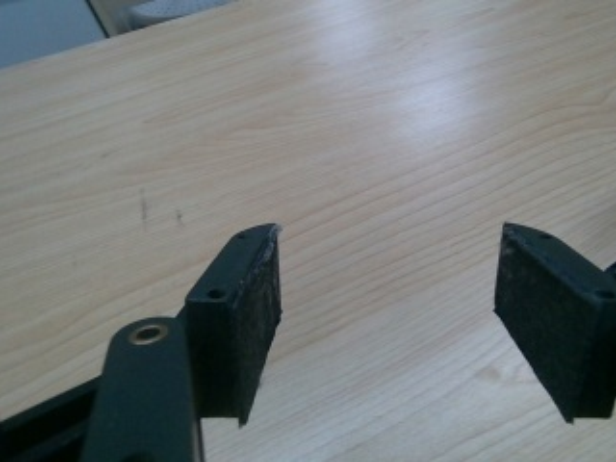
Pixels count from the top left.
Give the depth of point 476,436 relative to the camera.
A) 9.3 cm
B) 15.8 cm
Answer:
B
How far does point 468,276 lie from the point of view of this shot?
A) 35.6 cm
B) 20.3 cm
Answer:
B
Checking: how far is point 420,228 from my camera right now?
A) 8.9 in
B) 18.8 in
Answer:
A
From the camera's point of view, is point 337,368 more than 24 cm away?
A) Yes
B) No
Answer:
B
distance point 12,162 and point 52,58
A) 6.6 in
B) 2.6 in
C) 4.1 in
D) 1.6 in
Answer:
A
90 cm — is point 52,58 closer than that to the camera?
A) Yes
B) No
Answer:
A
